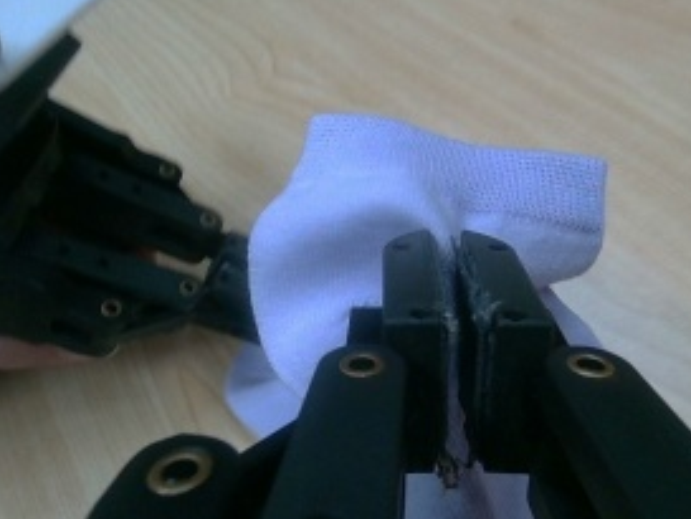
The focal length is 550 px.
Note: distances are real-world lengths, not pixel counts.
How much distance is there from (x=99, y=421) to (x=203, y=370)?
40mm

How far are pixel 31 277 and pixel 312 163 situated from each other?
84mm

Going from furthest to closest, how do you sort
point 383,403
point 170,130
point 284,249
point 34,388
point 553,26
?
point 170,130, point 553,26, point 34,388, point 284,249, point 383,403

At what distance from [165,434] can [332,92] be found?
0.578ft

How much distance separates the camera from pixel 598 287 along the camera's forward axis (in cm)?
18.2

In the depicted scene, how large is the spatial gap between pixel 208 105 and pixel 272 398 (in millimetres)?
178

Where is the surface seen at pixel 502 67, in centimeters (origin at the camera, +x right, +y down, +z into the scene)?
(7.5, -9.2, 25.8)

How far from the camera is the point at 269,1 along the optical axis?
34.7cm

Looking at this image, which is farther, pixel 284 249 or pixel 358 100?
pixel 358 100

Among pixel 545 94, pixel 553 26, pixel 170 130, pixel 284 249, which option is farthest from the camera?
pixel 170 130

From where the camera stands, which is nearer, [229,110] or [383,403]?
[383,403]

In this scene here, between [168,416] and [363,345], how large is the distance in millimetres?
143

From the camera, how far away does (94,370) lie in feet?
0.71

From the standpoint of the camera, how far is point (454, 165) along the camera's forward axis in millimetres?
108

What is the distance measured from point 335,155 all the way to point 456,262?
3.2 cm

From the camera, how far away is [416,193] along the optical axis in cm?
10.1

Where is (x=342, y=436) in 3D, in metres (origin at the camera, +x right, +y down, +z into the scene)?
(0.000, 0.019, 0.059)

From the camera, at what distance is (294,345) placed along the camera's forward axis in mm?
104

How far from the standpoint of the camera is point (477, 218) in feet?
0.37

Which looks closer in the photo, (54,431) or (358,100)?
(54,431)

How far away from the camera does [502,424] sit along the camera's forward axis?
7.6 centimetres

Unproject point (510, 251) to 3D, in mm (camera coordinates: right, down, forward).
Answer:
(28, -1, 91)

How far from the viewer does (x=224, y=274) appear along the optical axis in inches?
6.80
